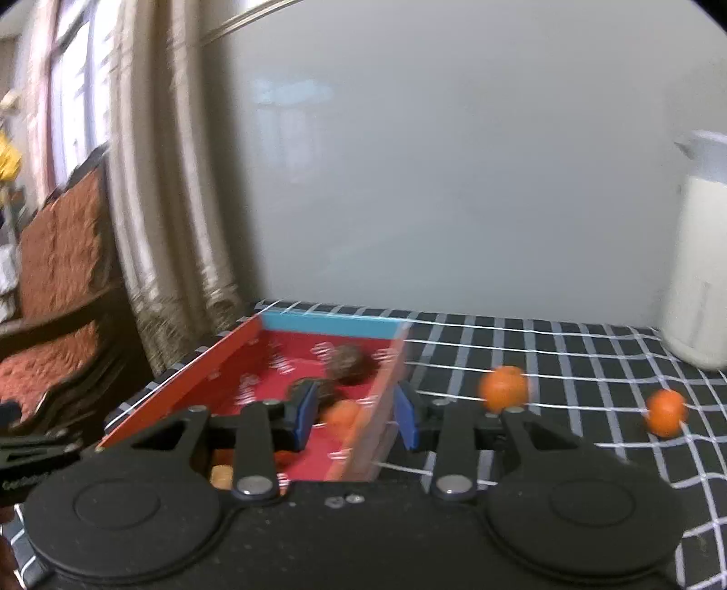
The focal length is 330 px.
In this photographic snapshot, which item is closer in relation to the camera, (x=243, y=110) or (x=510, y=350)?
(x=510, y=350)

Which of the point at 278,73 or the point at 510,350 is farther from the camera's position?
the point at 278,73

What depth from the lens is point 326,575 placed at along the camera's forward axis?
0.119 feet

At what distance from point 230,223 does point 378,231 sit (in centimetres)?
29.5

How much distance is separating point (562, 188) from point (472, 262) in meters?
0.162

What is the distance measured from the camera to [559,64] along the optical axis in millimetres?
286

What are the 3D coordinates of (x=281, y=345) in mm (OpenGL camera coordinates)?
(-83, -42, -370)

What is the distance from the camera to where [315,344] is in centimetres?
35.4

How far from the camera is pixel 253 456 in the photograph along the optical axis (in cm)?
6.5

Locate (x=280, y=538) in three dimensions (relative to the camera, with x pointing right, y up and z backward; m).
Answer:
(-0.012, -0.036, -0.043)

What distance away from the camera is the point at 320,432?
10.30 inches

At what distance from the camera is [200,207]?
52.0 centimetres

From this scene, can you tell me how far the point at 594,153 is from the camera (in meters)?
0.315

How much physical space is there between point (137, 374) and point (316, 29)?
0.750m

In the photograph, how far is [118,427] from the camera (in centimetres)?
18.4

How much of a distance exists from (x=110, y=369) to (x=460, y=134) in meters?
0.785

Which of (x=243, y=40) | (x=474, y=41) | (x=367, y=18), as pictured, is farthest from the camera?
(x=243, y=40)
